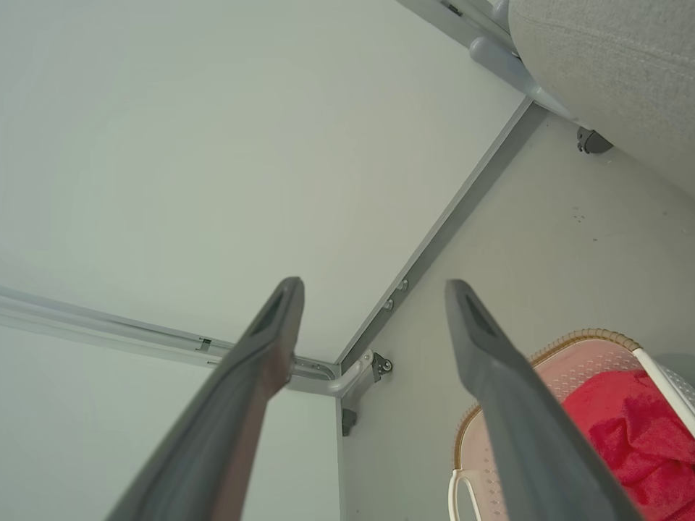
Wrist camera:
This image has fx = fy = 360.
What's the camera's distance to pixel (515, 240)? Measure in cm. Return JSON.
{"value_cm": 70.7}
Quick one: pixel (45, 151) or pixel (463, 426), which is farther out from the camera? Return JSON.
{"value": "pixel (45, 151)"}
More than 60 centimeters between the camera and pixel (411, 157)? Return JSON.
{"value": true}
